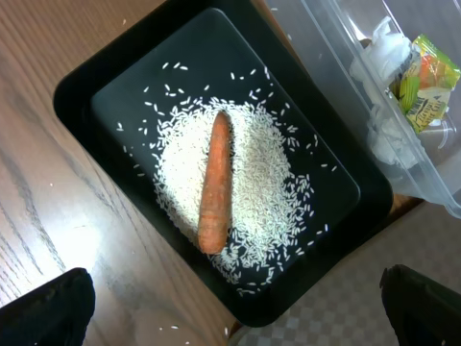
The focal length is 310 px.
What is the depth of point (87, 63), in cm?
24.4
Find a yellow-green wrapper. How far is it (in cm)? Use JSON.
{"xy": [427, 82], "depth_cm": 28.3}
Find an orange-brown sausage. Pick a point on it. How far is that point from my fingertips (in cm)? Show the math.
Where the fingertips would meet: pixel (232, 284), depth ~ 9.5 cm
Orange-brown sausage: pixel (214, 183), depth ~ 28.2 cm
Forward = object depth - fingertip depth = 28.2 - 9.5 = 18.7 cm
Right of the fingertips ~ -1.8 cm
Down from the fingertips ~ -2.5 cm
Straight-line distance = sqrt(forward**2 + right**2 + down**2) = sqrt(18.7**2 + (-1.8)**2 + (-2.5)**2) = 19.0 cm
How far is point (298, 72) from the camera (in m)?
0.282
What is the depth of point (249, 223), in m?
0.308
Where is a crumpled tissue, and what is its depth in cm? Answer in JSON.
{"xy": [387, 135], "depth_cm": 26.3}
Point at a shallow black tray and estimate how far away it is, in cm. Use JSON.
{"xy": [80, 86], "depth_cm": 26.3}
